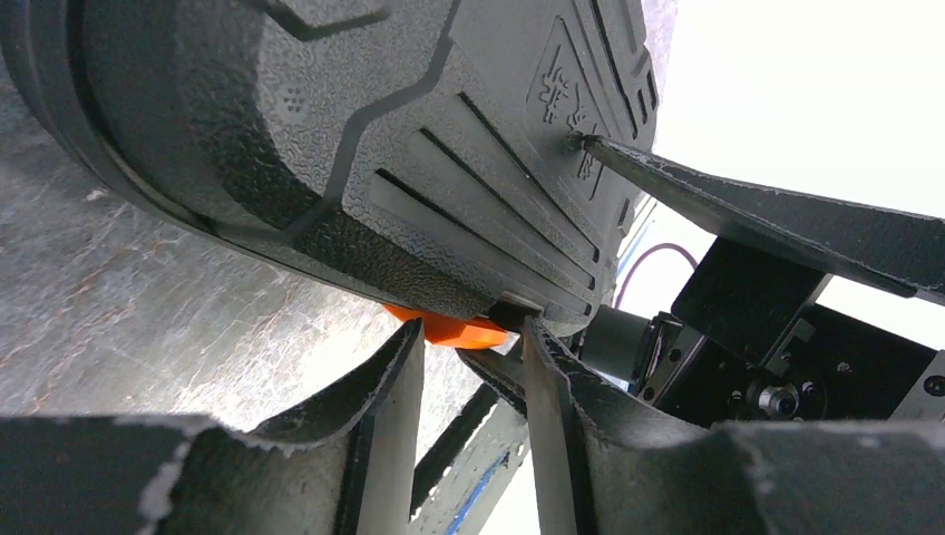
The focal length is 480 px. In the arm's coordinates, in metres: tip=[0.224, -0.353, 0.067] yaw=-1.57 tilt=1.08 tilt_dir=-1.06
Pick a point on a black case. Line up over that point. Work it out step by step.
Black case: at (346, 133)
Going straight down, the gripper lands at: (337, 284)
Error right in the picture ≈ -0.051 m
Error up in the picture ≈ 0.066 m
Picture right, in the arm's axes = (cos(yaw), sin(yaw)) = (cos(-1.57), sin(-1.57)) = (0.001, -1.000)
Picture up, in the arm's axes = (-sin(yaw), cos(yaw)) = (1.000, 0.001)
Move = error right × picture right + error up × picture up = -0.051 × (0.001, -1.000) + 0.066 × (1.000, 0.001) = (0.066, 0.051) m
New position = tip + move = (0.224, -0.353) + (0.066, 0.051) = (0.290, -0.302) m
Length of the move = √(0.066² + 0.051²) = 0.083 m
Lined up already (within 0.02 m)? 0.083 ≥ 0.02, so no
